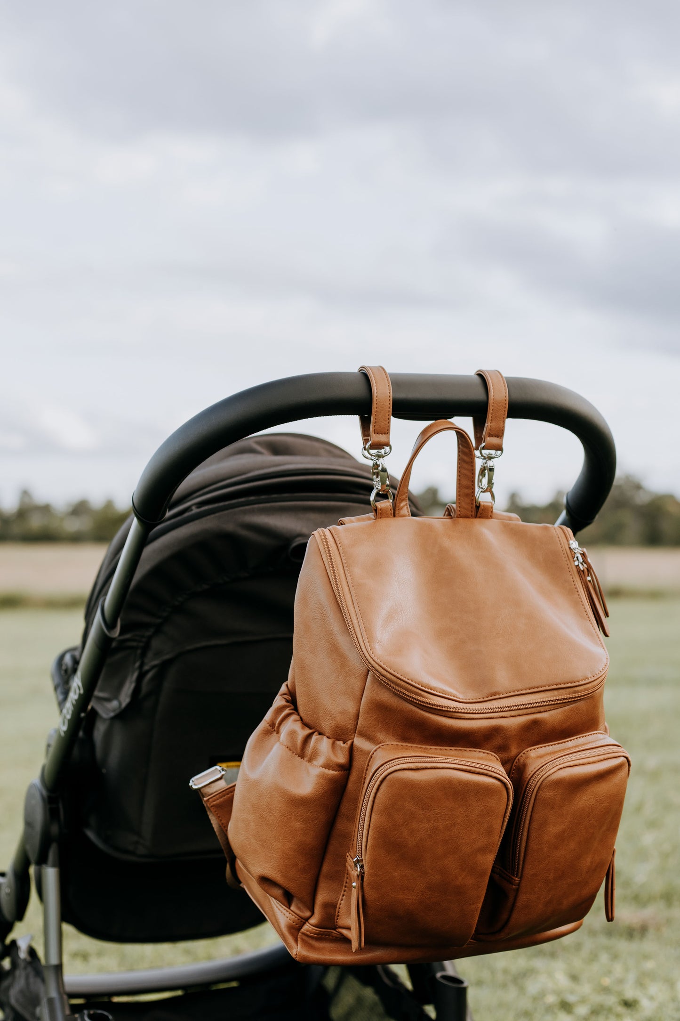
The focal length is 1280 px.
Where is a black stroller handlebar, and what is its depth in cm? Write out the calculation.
Pixel: (357, 401)
Opposite edges: (157, 450), (602, 422)
Size in pixels = sqrt((602 - 157)^2 + (450 - 422)^2) = 446 px
Actual size ≈ 37.1 cm
Depth = focal length * actual size / size in pixels = 1280 * 37.1 / 446 = 106.5 cm
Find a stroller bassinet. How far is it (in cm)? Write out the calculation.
Pixel: (192, 683)
Opposite edges: (106, 936), (273, 438)
Size in pixels = sqrt((273 - 106)^2 + (936 - 438)^2) = 525 px
Actual size ≈ 56.3 cm
Depth = focal length * actual size / size in pixels = 1280 * 56.3 / 525 = 137.3 cm
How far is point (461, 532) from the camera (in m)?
1.08
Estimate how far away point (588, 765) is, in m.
1.04
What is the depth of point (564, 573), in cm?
111.7
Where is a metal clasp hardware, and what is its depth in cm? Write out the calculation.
Pixel: (378, 472)
Opposite edges: (374, 509), (375, 450)
Size in pixels = sqrt((375 - 374)^2 + (509 - 450)^2) = 59 px
Actual size ≈ 5.0 cm
Depth = focal length * actual size / size in pixels = 1280 * 5.0 / 59 = 108.5 cm
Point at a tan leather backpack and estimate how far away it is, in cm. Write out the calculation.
Pixel: (430, 730)
Opposite edges: (394, 959), (492, 375)
Size in pixels = sqrt((492 - 394)^2 + (959 - 375)^2) = 592 px
Actual size ≈ 47.5 cm
Depth = focal length * actual size / size in pixels = 1280 * 47.5 / 592 = 102.7 cm
